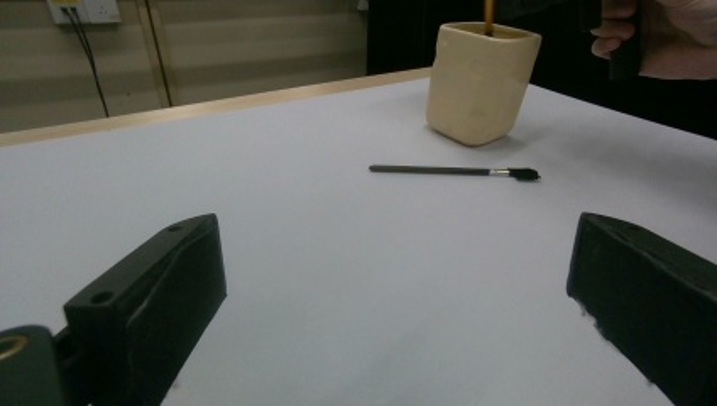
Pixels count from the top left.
Comparing how far the surface at (518, 291) and the surface at (531, 49) are from the camera, the farther is the surface at (531, 49).
Comparing how far the surface at (405, 87) and the surface at (367, 296) are from the camera, the farther is the surface at (405, 87).
Comparing how far the surface at (366, 347) and the surface at (381, 100) are from the camera, the farther is the surface at (381, 100).
The range from the camera to the surface at (205, 24) is 132.9 cm.
